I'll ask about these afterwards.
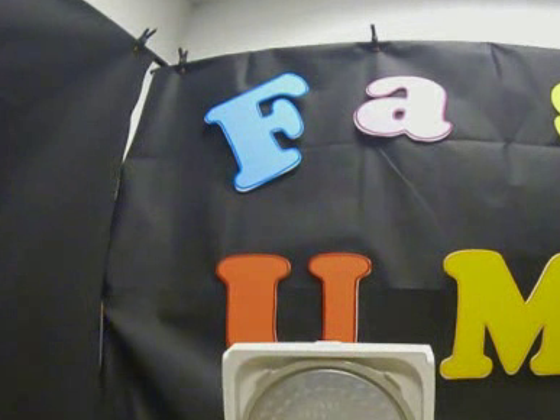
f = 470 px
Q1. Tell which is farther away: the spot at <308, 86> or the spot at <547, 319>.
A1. The spot at <308, 86> is more distant.

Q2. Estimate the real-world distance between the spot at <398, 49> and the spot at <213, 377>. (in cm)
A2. It comes to 96.9 cm.

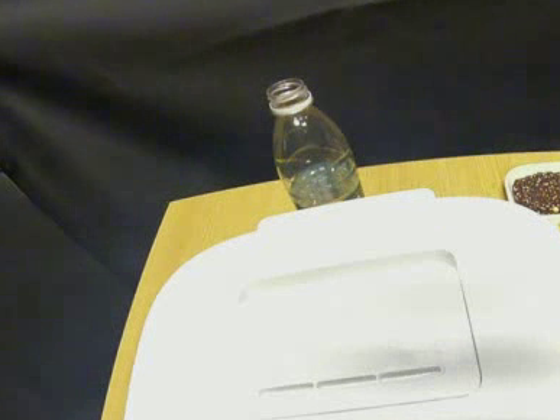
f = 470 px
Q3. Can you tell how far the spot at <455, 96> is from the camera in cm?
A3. Looks like 58.8 cm.

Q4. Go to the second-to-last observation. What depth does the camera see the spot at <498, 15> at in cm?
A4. About 131.2 cm.

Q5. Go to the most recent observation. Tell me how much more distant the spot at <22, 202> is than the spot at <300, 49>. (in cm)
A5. Around 10.4 cm deeper.

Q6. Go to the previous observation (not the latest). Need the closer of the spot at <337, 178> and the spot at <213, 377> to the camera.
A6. The spot at <213, 377> is closer.

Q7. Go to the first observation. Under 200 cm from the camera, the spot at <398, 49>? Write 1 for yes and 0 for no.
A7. 1

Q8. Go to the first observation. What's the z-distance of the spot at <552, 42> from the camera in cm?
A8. Roughly 113.7 cm.

